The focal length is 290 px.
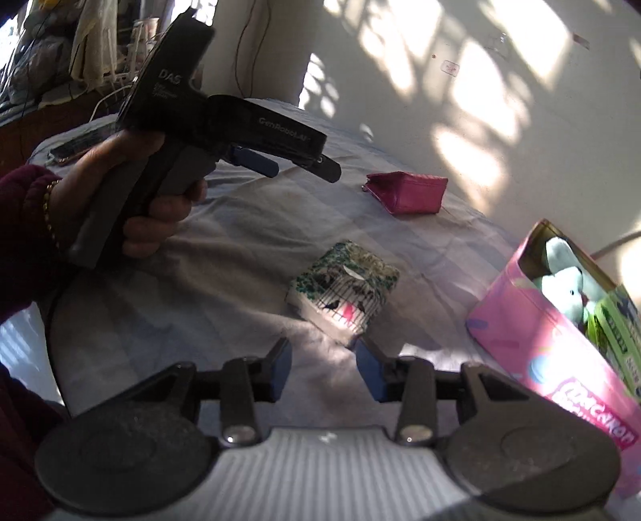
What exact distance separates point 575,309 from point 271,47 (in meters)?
0.850

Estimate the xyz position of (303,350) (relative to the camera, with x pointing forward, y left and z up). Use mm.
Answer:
(187, 16, -47)

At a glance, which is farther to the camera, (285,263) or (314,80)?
(314,80)

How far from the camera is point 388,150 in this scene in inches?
22.07

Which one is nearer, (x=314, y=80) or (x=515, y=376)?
(x=515, y=376)

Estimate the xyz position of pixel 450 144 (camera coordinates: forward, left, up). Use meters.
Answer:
(0.472, -0.221, 0.238)

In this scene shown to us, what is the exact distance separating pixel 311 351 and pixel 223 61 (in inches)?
32.15

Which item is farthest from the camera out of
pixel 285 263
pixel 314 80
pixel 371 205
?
pixel 314 80

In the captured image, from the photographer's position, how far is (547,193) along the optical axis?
0.390 m

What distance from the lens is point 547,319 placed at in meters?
0.173

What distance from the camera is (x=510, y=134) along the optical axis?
39.1cm

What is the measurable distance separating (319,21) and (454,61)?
336mm

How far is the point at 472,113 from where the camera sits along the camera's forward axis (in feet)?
1.372

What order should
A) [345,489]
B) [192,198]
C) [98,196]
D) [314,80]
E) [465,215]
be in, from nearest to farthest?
1. [345,489]
2. [98,196]
3. [192,198]
4. [465,215]
5. [314,80]

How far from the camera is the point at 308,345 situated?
19.0cm

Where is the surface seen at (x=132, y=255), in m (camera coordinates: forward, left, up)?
(0.171, 0.133, 0.014)

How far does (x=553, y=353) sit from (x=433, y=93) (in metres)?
0.477

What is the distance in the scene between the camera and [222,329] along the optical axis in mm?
182

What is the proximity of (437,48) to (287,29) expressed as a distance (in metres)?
0.403

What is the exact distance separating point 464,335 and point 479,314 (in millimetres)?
22

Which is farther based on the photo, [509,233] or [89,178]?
[509,233]

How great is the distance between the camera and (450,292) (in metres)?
0.265

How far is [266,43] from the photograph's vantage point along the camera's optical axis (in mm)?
614
